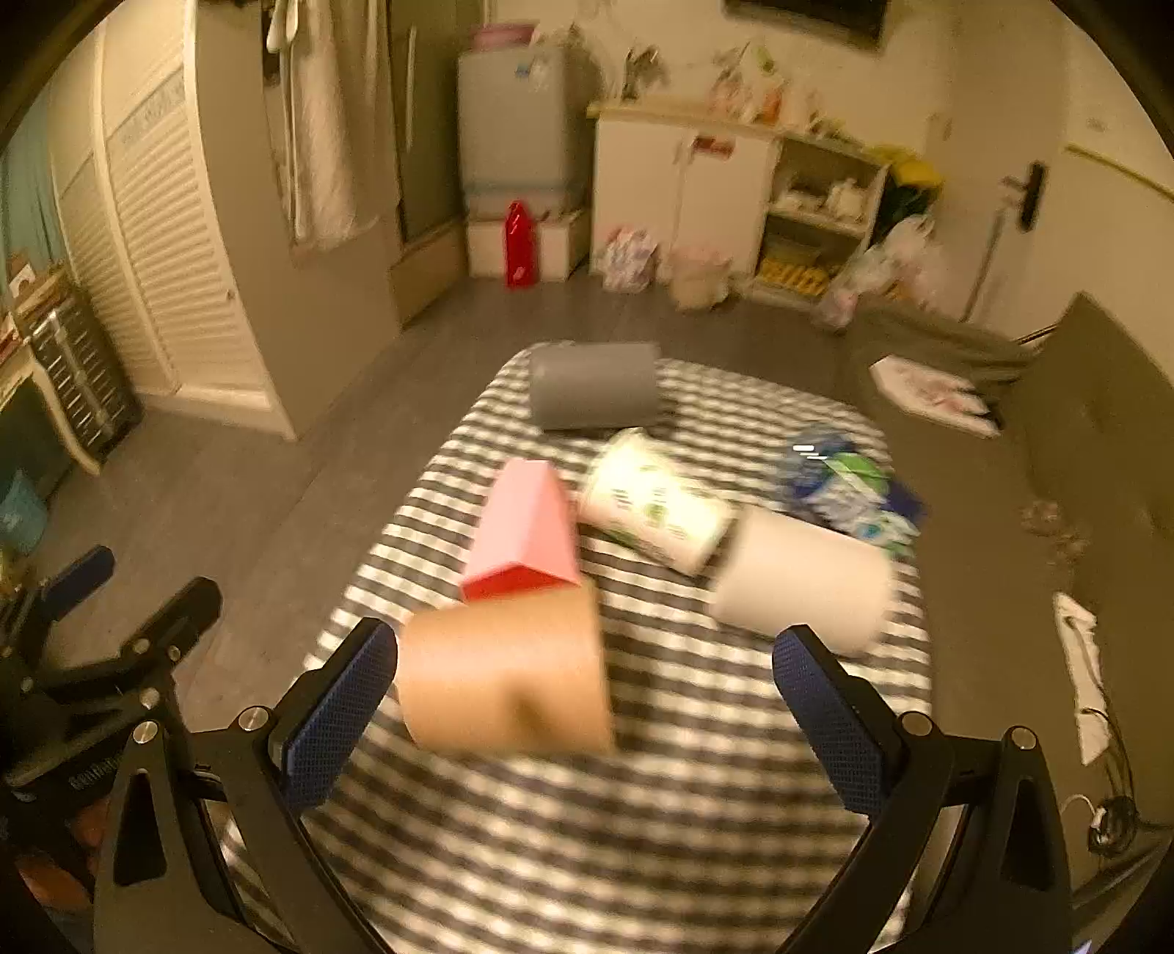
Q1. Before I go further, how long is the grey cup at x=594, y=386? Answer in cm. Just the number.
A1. 9.6

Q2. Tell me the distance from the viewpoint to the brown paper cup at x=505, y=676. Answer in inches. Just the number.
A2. 6.5

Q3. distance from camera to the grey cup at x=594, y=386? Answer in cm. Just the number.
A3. 33.4

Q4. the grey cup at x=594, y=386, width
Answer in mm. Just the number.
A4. 66

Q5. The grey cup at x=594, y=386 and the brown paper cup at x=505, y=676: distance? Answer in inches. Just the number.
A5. 9.1

